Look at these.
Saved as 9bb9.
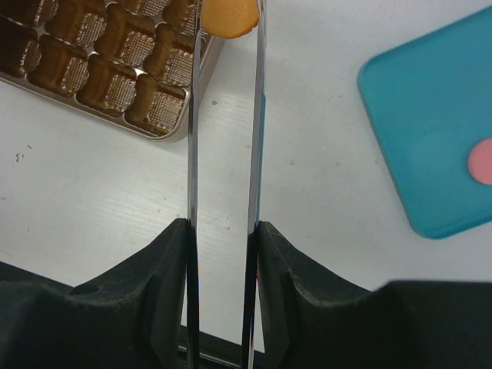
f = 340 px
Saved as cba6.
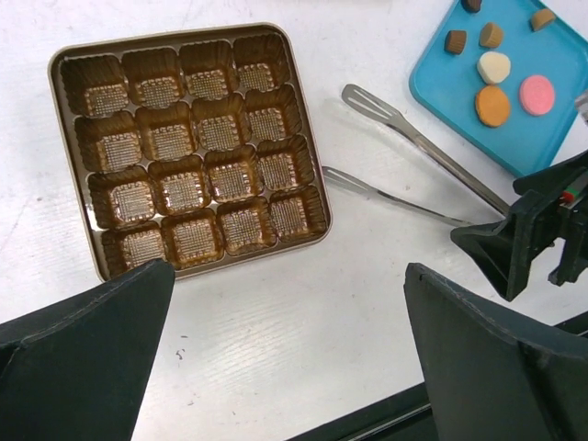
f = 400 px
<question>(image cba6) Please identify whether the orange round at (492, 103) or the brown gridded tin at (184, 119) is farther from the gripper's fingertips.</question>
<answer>The orange round</answer>
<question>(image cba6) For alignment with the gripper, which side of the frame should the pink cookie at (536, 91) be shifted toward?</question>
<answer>Left</answer>
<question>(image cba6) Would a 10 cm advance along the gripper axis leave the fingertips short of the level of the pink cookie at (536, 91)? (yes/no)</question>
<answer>Yes</answer>
